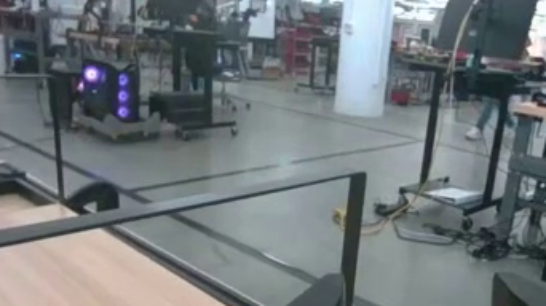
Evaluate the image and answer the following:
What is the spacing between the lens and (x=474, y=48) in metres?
2.94

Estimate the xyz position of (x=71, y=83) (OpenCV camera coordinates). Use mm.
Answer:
(-1556, -530, 4515)

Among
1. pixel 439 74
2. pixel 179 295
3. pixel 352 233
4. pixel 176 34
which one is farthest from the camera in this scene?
pixel 176 34

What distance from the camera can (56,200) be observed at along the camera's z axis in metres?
0.71

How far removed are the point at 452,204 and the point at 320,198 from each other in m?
0.88

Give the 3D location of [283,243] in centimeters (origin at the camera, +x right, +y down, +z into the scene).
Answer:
(6.0, 47.8, 275.6)

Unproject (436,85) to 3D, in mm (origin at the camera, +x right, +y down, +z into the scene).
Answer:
(1009, -422, 3139)

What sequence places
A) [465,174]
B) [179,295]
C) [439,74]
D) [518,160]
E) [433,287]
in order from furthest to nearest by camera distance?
[465,174], [439,74], [518,160], [433,287], [179,295]

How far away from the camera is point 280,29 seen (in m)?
5.10

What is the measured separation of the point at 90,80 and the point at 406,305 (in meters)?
3.25

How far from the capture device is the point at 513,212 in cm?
269.4

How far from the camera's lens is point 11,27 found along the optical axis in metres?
4.62

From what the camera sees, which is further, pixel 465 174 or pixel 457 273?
pixel 465 174

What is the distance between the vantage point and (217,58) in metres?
4.75

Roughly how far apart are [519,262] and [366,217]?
95.6cm

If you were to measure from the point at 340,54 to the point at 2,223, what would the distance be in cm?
432.6

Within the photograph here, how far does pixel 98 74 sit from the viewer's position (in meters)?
4.40

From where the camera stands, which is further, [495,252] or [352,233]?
[495,252]

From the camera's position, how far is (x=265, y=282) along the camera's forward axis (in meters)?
2.31

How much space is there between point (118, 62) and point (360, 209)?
430.5 centimetres

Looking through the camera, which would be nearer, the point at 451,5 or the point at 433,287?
the point at 433,287

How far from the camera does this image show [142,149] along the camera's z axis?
421.6cm

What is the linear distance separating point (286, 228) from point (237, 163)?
3.581ft
